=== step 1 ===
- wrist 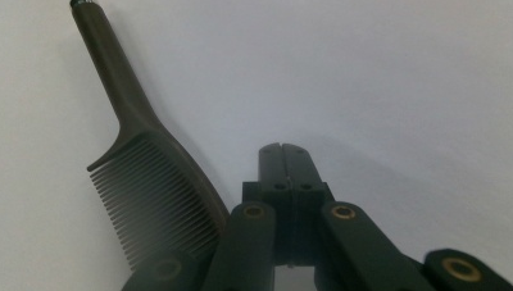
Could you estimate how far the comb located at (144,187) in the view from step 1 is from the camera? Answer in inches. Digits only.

4.7

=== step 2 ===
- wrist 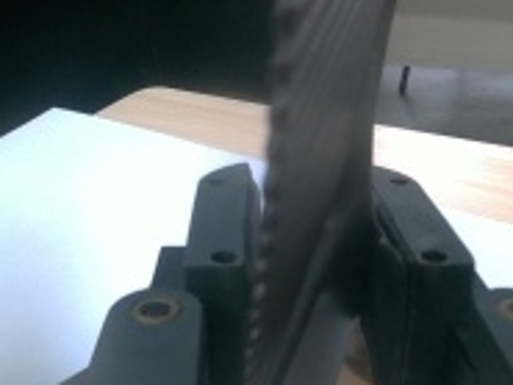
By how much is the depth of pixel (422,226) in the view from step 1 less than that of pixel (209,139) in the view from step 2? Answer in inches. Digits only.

13.2

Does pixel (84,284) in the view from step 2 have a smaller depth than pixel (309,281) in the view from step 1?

Nope

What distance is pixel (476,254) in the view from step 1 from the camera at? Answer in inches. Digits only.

4.5

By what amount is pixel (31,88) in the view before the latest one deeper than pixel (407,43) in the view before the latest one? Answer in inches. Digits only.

1.3

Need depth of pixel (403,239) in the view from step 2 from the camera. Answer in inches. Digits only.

3.2

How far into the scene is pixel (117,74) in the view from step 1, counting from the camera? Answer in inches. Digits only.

6.2

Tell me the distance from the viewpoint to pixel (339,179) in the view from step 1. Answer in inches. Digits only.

5.3

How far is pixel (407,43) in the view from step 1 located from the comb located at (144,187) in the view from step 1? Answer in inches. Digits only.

6.1

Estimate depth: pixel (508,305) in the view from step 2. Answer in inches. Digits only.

2.9

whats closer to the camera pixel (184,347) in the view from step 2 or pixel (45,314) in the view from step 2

pixel (184,347) in the view from step 2

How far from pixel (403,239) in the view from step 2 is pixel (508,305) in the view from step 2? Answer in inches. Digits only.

0.6

